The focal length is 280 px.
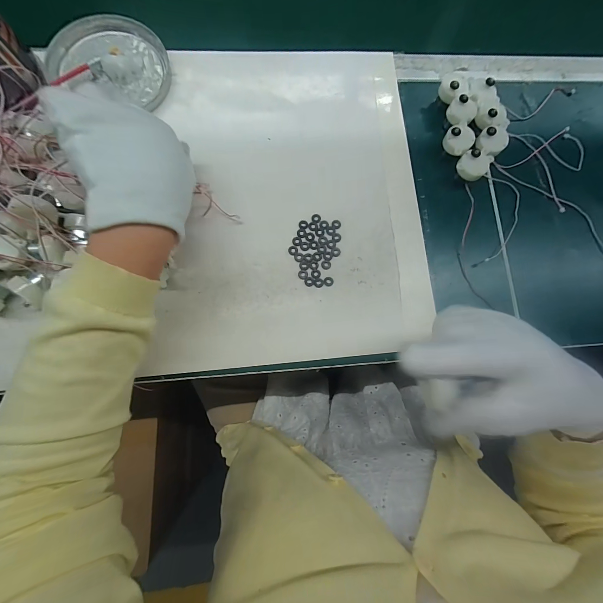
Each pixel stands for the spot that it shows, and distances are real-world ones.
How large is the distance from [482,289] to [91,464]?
397 millimetres

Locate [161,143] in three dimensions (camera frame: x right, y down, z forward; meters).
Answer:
(-0.108, -0.122, 0.224)

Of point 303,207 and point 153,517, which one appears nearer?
point 303,207

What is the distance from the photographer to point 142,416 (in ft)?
1.560

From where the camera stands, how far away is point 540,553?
175mm

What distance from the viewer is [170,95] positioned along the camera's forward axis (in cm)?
33.6

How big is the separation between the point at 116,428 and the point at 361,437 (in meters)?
0.240

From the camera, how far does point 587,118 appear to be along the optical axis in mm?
365

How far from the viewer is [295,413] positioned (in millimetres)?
372

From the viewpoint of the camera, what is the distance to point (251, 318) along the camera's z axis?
0.959 ft

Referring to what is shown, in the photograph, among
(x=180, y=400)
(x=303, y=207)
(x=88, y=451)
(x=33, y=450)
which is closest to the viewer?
(x=33, y=450)

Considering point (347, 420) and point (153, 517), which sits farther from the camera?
point (153, 517)

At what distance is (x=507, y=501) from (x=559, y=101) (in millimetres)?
480

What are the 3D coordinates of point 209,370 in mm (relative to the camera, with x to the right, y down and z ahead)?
(-87, 66, 269)

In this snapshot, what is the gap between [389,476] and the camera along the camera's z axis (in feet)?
0.799

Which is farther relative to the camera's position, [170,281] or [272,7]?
[272,7]

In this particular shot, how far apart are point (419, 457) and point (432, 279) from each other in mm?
185

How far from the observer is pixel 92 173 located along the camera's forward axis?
0.646 feet

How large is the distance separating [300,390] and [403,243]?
0.886 feet

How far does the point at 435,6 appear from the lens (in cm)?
70.8

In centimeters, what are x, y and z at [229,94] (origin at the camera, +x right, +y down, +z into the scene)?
(-8.7, -24.9, 34.7)

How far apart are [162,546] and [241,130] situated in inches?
26.55

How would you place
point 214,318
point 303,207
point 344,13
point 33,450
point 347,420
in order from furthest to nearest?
1. point 344,13
2. point 347,420
3. point 303,207
4. point 214,318
5. point 33,450
